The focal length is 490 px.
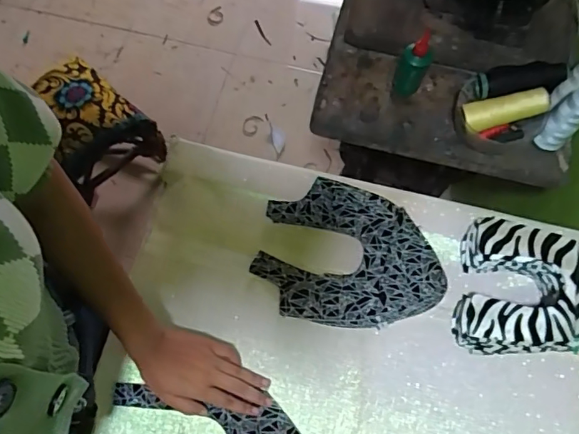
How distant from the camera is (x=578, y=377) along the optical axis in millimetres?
617

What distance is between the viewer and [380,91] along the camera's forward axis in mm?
799

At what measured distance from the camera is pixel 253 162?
717 mm

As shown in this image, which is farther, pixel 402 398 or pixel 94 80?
pixel 94 80

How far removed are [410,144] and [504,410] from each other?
1.272 ft

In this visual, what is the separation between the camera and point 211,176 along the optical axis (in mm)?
704

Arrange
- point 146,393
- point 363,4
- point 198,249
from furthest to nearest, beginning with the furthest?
point 363,4
point 198,249
point 146,393

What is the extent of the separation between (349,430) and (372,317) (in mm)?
137

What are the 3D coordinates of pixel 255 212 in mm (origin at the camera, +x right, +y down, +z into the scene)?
(-49, -7, 688)

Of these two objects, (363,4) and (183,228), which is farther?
(363,4)

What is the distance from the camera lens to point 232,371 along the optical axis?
0.58 m

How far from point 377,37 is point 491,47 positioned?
0.18 m

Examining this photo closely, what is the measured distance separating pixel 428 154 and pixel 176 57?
121.5 centimetres

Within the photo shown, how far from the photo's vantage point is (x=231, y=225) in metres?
0.68

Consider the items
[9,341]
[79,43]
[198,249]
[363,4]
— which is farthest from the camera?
[79,43]

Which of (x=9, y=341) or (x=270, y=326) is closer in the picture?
(x=9, y=341)

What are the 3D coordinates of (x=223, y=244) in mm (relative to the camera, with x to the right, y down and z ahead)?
(-91, 38, 674)

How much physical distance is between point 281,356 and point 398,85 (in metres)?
0.44

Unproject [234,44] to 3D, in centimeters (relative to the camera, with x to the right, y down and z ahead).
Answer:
(-19.9, -62.3, 175.3)

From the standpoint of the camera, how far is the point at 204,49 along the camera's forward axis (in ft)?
5.68

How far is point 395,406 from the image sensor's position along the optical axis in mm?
604

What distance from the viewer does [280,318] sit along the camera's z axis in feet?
2.09

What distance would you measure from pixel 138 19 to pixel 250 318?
1.49m
